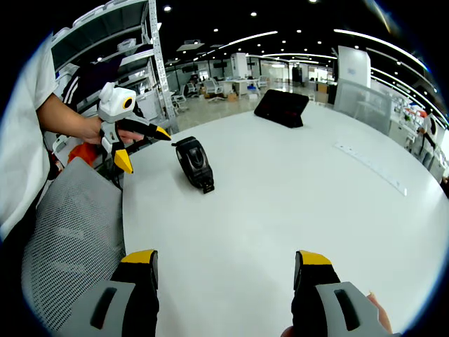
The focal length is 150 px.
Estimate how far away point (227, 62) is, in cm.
460.2
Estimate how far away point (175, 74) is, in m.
4.326
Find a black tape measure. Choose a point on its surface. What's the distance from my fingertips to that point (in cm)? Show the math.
Where the fingertips would meet: at (230, 245), depth: about 12.5 cm
Black tape measure: at (191, 154), depth: about 26.2 cm
Forward = object depth - fingertip depth = 26.2 - 12.5 = 13.7 cm
Right of the fingertips: about -6.8 cm
Down from the fingertips: about -10.5 cm
Total distance = sqrt(forward^2 + right^2 + down^2) = sqrt(13.7^2 + (-6.8)^2 + (-10.5)^2) = 18.6 cm
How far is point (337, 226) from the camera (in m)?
0.180
